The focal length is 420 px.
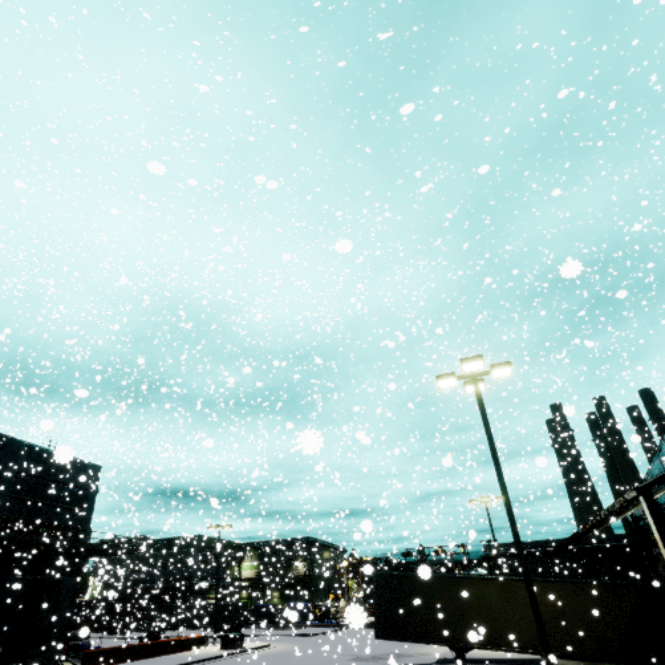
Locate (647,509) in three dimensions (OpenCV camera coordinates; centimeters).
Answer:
(819, 474, 1155)

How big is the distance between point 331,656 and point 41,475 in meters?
26.0

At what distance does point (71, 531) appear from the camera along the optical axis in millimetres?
32307

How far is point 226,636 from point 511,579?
2474 centimetres

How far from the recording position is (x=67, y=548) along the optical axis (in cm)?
3138

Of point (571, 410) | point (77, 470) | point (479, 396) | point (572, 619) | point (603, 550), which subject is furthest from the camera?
point (603, 550)

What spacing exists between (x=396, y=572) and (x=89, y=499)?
2916 cm

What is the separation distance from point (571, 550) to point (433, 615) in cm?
6376

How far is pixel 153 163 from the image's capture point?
386 centimetres

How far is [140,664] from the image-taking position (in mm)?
24308

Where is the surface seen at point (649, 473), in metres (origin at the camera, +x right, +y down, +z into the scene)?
(18.85, 8.68, 26.58)

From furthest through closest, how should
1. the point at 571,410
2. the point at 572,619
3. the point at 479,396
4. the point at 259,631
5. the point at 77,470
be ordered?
the point at 259,631, the point at 77,470, the point at 572,619, the point at 479,396, the point at 571,410

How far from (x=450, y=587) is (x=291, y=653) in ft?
62.2

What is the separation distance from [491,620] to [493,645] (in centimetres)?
91

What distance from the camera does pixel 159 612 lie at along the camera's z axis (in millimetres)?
54319

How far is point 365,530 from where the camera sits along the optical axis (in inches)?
203

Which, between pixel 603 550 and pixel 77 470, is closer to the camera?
pixel 77 470

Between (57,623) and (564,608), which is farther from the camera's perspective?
(57,623)

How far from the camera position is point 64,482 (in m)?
33.0

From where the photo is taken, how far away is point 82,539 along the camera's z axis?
3296cm

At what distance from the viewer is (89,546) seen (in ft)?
99.3

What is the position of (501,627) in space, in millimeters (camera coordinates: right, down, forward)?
(6934, 12379, 17294)

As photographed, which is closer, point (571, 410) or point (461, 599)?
point (571, 410)
